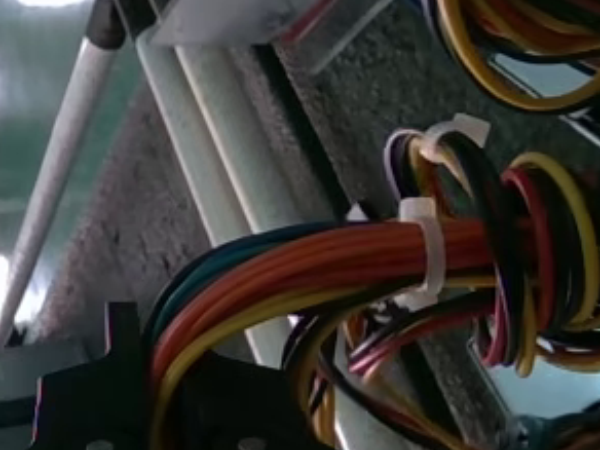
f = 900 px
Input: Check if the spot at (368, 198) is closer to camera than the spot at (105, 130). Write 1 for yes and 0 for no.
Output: 1
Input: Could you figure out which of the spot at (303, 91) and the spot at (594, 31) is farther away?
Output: the spot at (303, 91)
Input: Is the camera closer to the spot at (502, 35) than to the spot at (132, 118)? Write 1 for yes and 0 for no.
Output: 1
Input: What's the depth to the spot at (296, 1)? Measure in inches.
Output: 21.7 inches
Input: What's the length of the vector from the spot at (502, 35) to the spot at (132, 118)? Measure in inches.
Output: 27.0 inches
